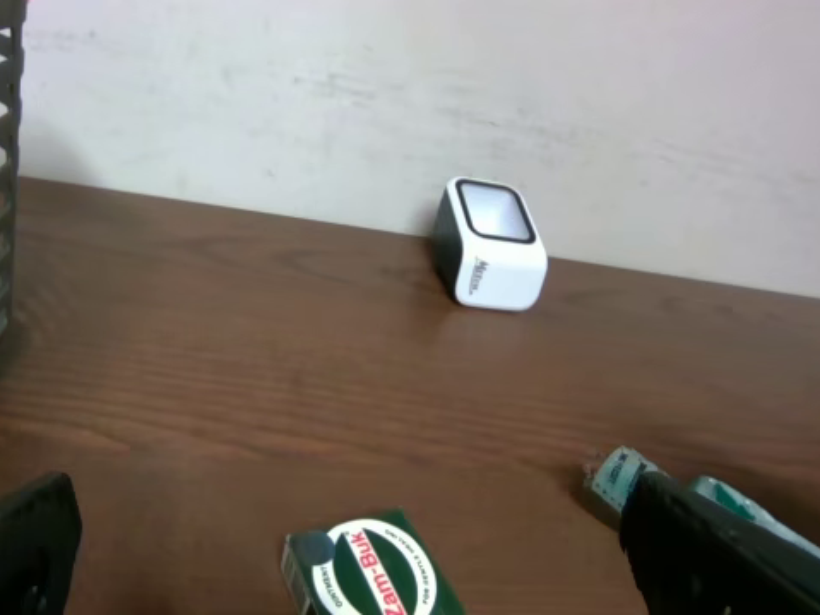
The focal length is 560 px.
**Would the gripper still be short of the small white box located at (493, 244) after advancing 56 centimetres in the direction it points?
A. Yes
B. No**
B

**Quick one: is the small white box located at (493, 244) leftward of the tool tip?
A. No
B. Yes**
A

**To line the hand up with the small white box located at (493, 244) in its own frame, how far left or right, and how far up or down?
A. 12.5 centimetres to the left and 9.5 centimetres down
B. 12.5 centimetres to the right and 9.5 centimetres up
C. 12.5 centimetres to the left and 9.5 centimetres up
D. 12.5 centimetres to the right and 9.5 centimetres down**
D

